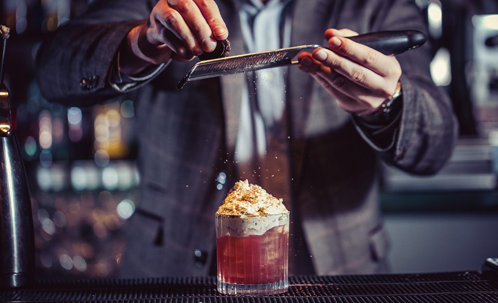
For this photo, is the metal grater at pixel <288, 53> or point <314, 159> closer to the camera?
Answer:
The metal grater at pixel <288, 53>.
For this photo, is point <2, 175> or the wristwatch closer to the camera?
Answer:
Point <2, 175>.
For this photo, is the faceted glass tumbler or point <187, 228> closer to the camera?
Answer:
The faceted glass tumbler.
Is the black grater handle at pixel <391, 40> less than 200 cm away from where the picture was taken? Write 1 for yes and 0 for no.
Answer:
1
